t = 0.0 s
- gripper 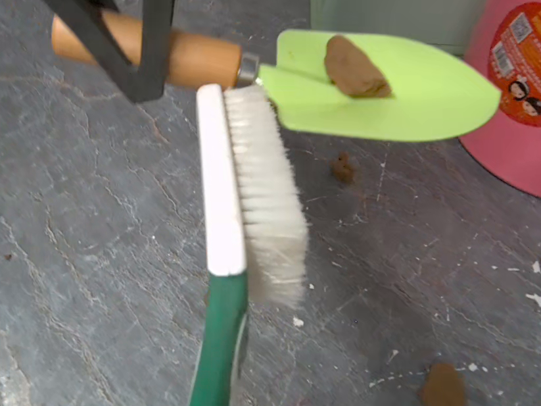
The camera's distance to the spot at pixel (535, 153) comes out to 14 inches.
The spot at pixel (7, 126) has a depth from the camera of 15 inches.
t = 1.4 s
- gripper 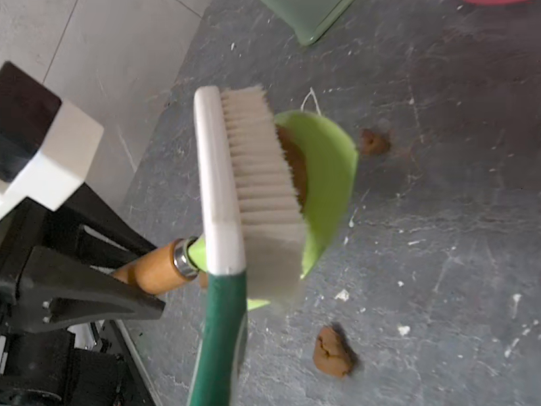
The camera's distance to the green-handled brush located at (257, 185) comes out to 5 inches.
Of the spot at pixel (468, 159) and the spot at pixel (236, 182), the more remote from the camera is the spot at pixel (468, 159).
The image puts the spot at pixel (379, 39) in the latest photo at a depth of 15 inches.
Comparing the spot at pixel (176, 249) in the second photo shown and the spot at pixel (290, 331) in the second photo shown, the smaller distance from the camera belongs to the spot at pixel (176, 249) in the second photo shown.
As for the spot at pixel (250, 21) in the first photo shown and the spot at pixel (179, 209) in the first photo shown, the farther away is the spot at pixel (250, 21) in the first photo shown.
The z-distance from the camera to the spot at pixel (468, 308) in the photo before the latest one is 13 inches.
